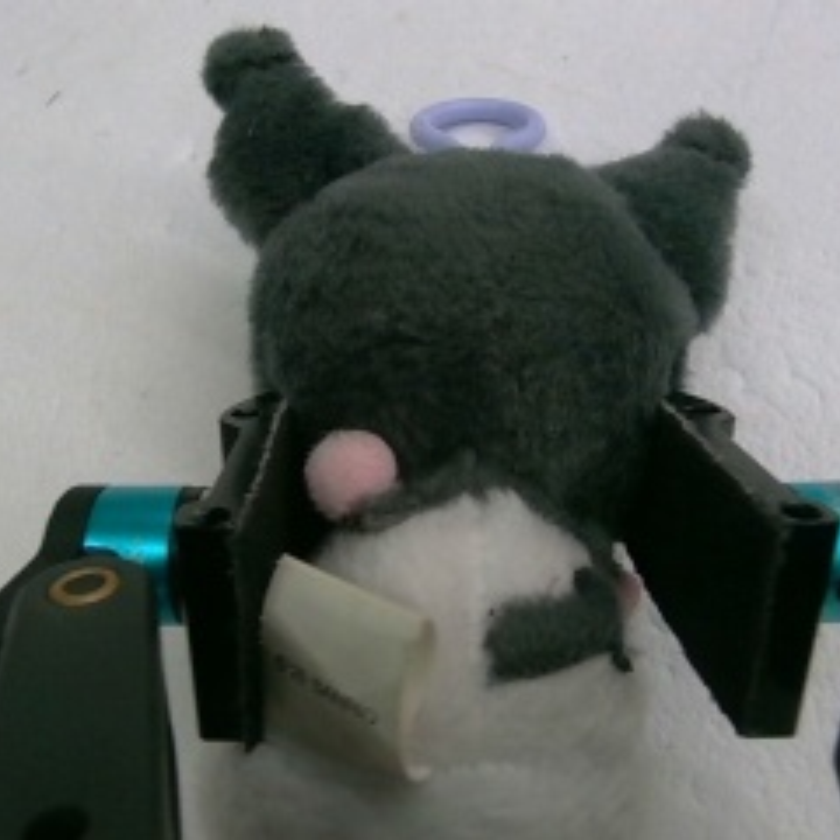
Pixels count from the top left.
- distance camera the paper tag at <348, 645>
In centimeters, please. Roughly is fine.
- 7 cm
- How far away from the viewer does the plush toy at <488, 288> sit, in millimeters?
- 80 mm
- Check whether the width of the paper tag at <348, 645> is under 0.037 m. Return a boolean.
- true
